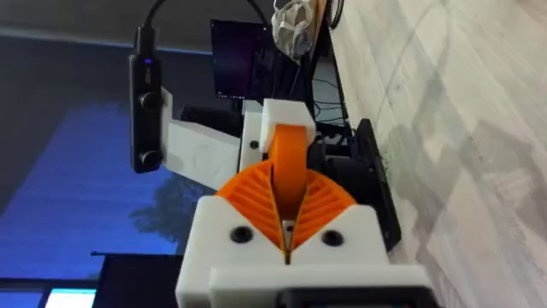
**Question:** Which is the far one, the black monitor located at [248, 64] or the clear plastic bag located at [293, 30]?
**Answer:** black monitor

